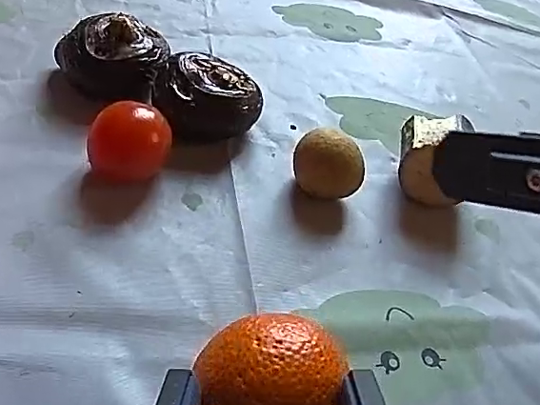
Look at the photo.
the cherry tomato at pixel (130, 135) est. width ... 3 cm
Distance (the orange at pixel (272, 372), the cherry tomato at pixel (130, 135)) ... 10 cm
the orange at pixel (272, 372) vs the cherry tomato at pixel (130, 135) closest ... the orange
